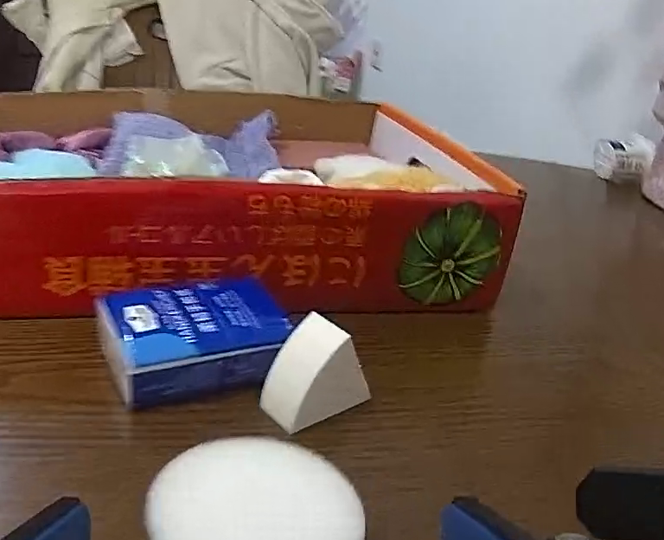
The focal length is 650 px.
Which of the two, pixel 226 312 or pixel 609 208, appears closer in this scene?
pixel 226 312

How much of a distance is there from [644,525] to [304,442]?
134 millimetres

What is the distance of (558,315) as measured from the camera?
14.54 inches

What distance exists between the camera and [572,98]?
1.00 m

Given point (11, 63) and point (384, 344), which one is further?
point (11, 63)

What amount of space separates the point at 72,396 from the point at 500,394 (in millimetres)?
186

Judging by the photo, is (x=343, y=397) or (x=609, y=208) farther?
(x=609, y=208)

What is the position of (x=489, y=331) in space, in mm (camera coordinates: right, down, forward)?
(84, 31, 336)

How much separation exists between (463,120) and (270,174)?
1.06m

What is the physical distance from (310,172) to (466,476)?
0.26 m

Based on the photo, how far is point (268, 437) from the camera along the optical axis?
0.23 meters

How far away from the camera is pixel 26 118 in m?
0.44

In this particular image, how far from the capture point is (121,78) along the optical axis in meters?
1.06

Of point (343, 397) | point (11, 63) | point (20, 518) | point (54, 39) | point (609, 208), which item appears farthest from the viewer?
point (11, 63)

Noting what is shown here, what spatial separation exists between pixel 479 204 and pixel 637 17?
2.394 feet

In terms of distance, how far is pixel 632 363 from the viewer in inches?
13.03

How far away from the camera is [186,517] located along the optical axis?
14.3cm

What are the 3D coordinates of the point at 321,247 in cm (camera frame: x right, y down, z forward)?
(-0.5, -1.0, 30.6)

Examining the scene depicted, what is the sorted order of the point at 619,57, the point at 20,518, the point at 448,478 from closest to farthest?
the point at 20,518
the point at 448,478
the point at 619,57

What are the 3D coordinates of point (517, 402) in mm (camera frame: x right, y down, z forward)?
(85, 58, 280)

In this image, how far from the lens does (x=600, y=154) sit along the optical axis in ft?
2.44

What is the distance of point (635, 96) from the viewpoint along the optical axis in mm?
856

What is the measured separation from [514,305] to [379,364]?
11.9 centimetres
